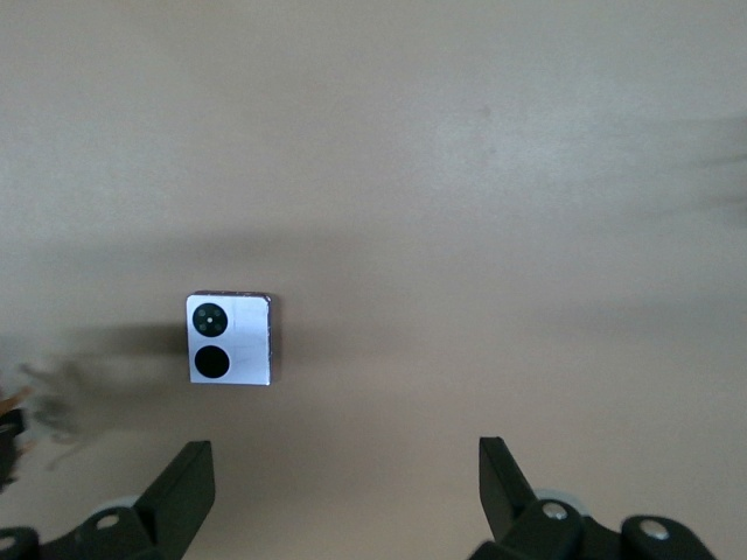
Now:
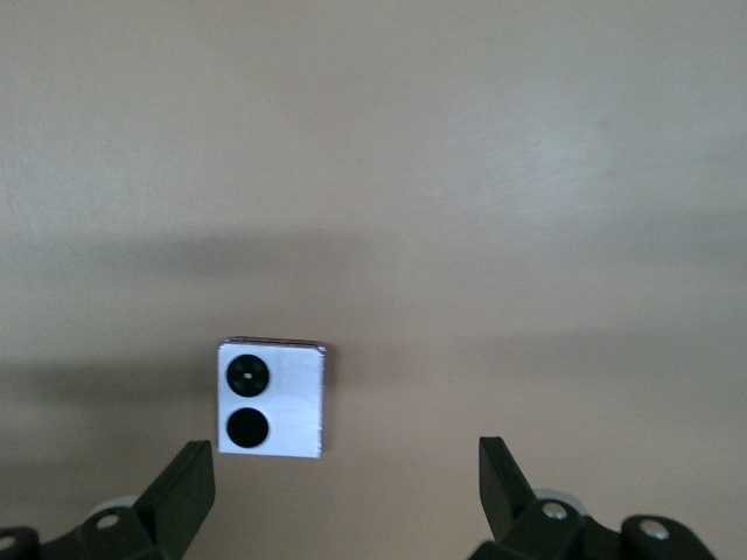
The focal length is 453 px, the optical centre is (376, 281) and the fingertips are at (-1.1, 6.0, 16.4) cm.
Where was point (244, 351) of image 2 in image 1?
[206, 301]
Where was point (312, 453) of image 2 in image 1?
[263, 381]
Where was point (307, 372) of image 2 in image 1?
[257, 316]
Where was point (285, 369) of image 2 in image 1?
[239, 314]
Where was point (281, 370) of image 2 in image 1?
[236, 315]
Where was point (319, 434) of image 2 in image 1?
[268, 365]
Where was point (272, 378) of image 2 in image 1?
[229, 321]
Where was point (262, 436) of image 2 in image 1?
[223, 369]
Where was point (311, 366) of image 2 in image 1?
[259, 311]
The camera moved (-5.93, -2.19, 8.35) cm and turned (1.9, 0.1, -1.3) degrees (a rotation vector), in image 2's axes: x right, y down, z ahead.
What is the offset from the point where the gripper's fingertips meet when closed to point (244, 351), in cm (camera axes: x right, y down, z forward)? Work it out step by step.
In image 1: (206, 301)
Lens distortion: small
Corrected for the turn = (206, 301) rotated by (-1.9, -0.1, 1.3) degrees = (204, 312)
Shift in x = 204 - 244 = -40 px
Pixels from centre = 204 - 376 = -172 px
Depth = (focal length × move right - pixels from centre × move ahead) / shift = (453 × (-5.93) - (-172) × 8.35) / (-40) = (-2686.29 - (-1436.2)) / (-40) = -1250.09 / (-40) = 31.3 cm
Right of the camera = (x - centre x) × depth / focal length = (244 - 376) × 31.3 / 453 = -9.1 cm
Down from the camera = (y - centre y) × depth / focal length = (351 - 281) × 31.3 / 453 = 4.8 cm
Offset = (right, down, depth) - fingertips = (-9.1, 4.8, 31.3) - (-1.1, 6.0, 16.4) = (-8.0, -1.2, 14.9) cm
Between the fingers? no
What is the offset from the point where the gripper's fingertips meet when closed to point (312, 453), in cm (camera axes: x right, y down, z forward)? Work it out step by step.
In image 1: (263, 381)
Lens distortion: small
Corrected for the turn = (263, 381) rotated by (-1.9, -0.1, 1.3) degrees = (259, 394)
Shift in y = 394 - 453 = -59 px
Pixels from centre = 394 - 281 = 113 px
Depth = (focal length × move down - pixels from centre × move ahead) / shift = (453 × (-2.19) - 113 × 8.35) / (-59) = (-992.07 - 943.55) / (-59) = -1935.62 / (-59) = 32.8 cm
Right of the camera = (x - centre x) × depth / focal length = (312 - 376) × 32.8 / 453 = -4.6 cm
Down from the camera = (y - centre y) × depth / focal length = (453 - 281) × 32.8 / 453 = 12.5 cm
Offset = (right, down, depth) - fingertips = (-4.6, 12.5, 32.8) - (-1.1, 6.0, 16.4) = (-3.5, 6.5, 16.4) cm
Between the fingers? no
